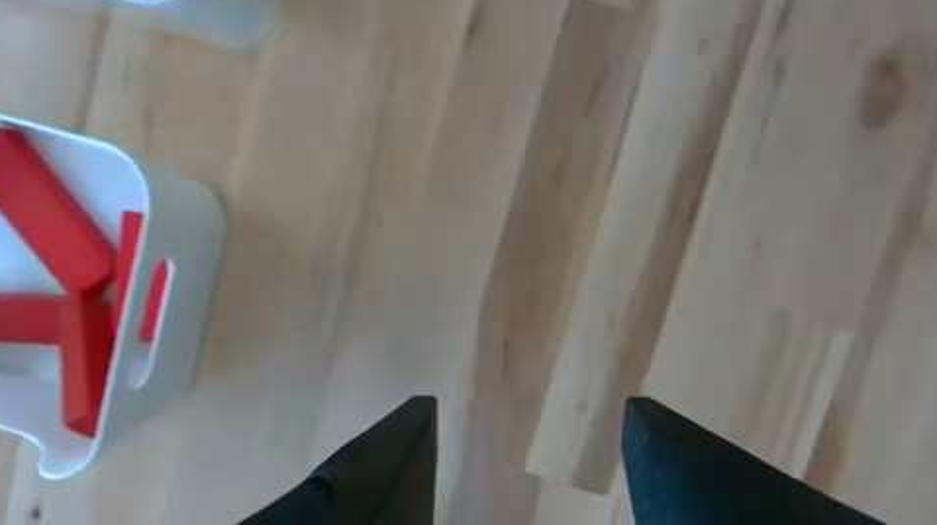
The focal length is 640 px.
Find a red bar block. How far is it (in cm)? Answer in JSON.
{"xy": [22, 187], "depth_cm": 31.4}
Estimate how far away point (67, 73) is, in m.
0.324
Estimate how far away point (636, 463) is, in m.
0.099
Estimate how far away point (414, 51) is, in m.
0.309
